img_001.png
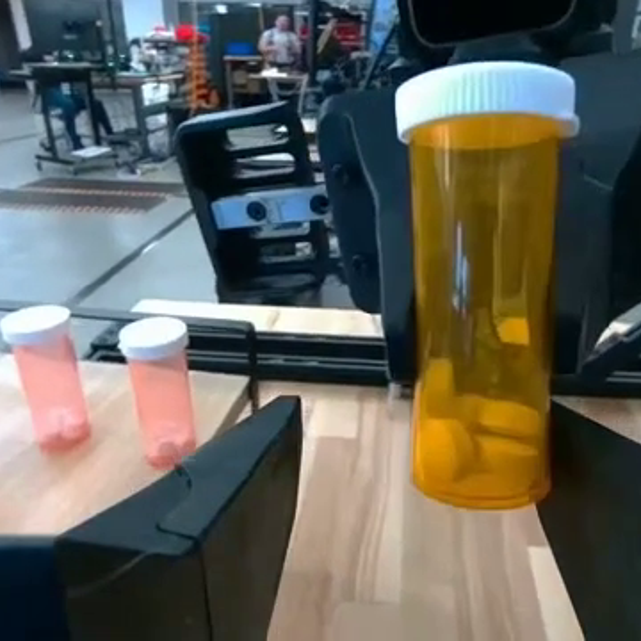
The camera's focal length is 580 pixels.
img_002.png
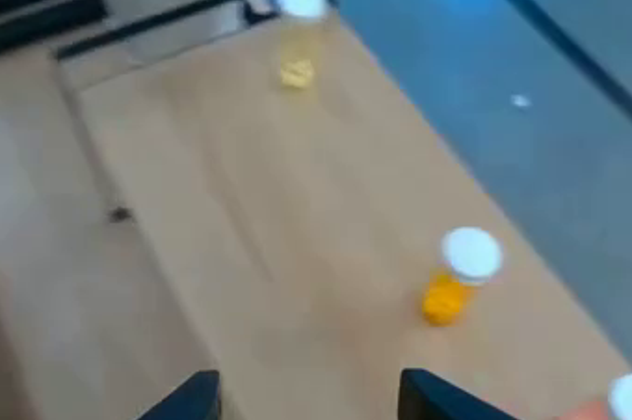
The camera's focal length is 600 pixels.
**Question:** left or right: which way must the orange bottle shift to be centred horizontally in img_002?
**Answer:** left

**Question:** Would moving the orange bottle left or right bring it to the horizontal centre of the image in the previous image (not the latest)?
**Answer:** left

